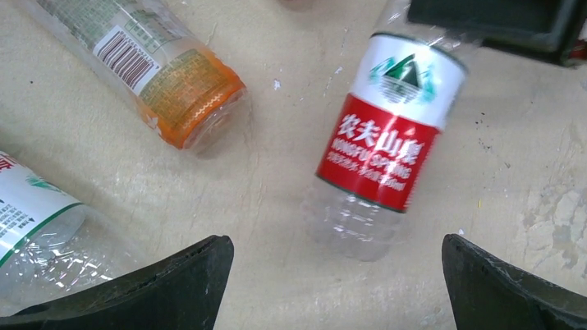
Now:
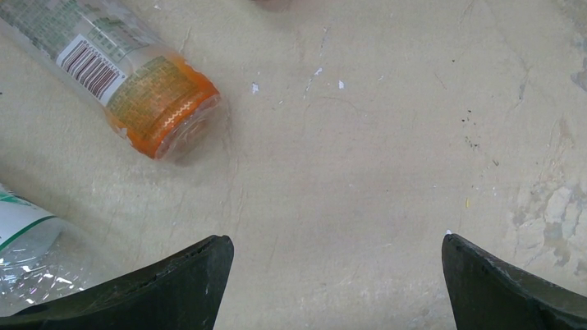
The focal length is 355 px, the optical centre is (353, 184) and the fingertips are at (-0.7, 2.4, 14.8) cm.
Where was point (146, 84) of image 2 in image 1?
[180, 75]
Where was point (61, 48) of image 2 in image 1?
[99, 37]
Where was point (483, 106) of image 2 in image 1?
[496, 109]
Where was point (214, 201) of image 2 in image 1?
[234, 194]
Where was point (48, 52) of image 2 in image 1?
[86, 41]
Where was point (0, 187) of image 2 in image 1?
[32, 173]
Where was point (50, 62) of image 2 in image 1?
[86, 52]
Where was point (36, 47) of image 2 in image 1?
[74, 36]
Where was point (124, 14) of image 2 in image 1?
[158, 7]
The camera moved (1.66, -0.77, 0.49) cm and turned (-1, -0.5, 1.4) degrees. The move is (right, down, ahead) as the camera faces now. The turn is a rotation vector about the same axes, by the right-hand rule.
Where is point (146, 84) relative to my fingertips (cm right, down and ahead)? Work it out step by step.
Same point in image 1: (180, 75)
Lens distortion: small
Without the rotation = (180, 75) rotated by (1, 0.5, -1.4) degrees = (180, 73)
Disparity in x = 180 - 146 = 34 px
Pixels from centre = 180 - 353 = -173 px
Depth = (focal length × move right - pixels from centre × move ahead) / disparity = (355 × 1.66 - (-173) × 0.49) / 34 = (589.3 - (-84.77)) / 34 = 674.07 / 34 = 19.8 cm
Right of the camera = (x - centre x) × depth / focal length = (146 - 353) × 19.8 / 355 = -11.5 cm
Down from the camera = (y - centre y) × depth / focal length = (84 - 184) × 19.8 / 355 = -5.6 cm
From the fingertips = (right, down, depth) - fingertips = (-11.5, -5.6, 19.8) - (-0.7, 2.4, 14.8) = (-10.8, -8.0, 5.0) cm
Would closing now pinch that exact spot? no
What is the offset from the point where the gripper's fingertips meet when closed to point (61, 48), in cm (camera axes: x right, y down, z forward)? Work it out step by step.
Same point in image 1: (99, 37)
Lens distortion: small
Without the rotation = (99, 37) rotated by (1, 0.5, -1.4) degrees = (98, 37)
Disparity in x = 98 - 61 = 37 px
Pixels from centre = 98 - 353 = -255 px
Depth = (focal length × move right - pixels from centre × move ahead) / disparity = (355 × 1.66 - (-255) × 0.49) / 37 = (589.3 - (-124.95)) / 37 = 714.25 / 37 = 19.3 cm
Right of the camera ≈ -16.1 cm
Down from the camera ≈ -7.5 cm
From the fingertips = (right, down, depth) - fingertips = (-16.1, -7.5, 19.3) - (-0.7, 2.4, 14.8) = (-15.4, -9.9, 4.5) cm
Would closing now pinch that exact spot? no
